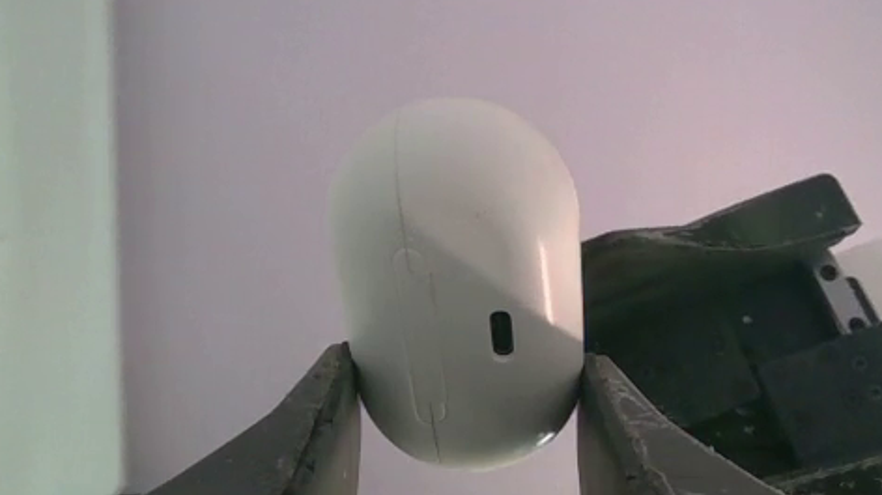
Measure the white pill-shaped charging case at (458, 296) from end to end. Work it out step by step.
Actual size ≈ 6.0 cm
Endpoints: (449, 99), (466, 468)
Apparent size = √((466 - 449)² + (468 - 99)²) = 369 px
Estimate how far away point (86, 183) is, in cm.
56.5
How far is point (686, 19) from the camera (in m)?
0.74
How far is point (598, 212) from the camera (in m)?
0.74
